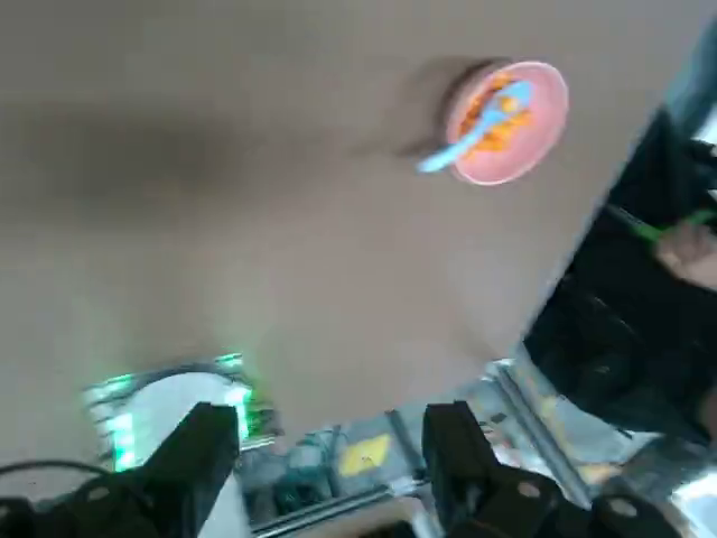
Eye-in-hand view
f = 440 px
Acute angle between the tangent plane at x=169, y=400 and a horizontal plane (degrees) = 78
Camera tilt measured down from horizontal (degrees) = 43
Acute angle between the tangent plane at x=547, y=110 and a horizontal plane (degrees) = 73
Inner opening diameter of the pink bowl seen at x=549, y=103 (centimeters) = 13
